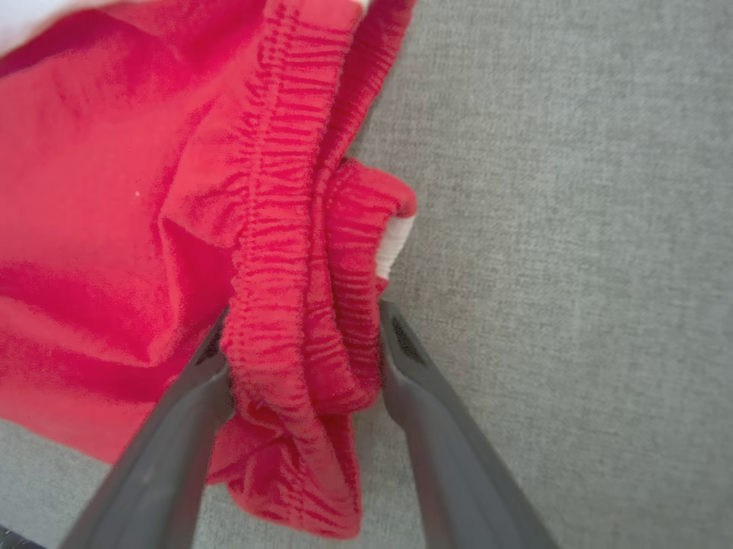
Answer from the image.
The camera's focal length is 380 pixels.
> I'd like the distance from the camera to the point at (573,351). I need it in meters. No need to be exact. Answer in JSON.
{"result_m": 0.09}
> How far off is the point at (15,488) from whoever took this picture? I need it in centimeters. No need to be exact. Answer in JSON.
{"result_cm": 12}
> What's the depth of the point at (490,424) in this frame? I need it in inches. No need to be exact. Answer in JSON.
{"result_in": 4}
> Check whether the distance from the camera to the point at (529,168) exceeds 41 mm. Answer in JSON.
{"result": true}
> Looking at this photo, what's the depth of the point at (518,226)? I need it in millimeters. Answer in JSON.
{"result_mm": 96}
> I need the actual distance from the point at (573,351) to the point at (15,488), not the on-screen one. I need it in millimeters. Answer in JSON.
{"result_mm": 195}
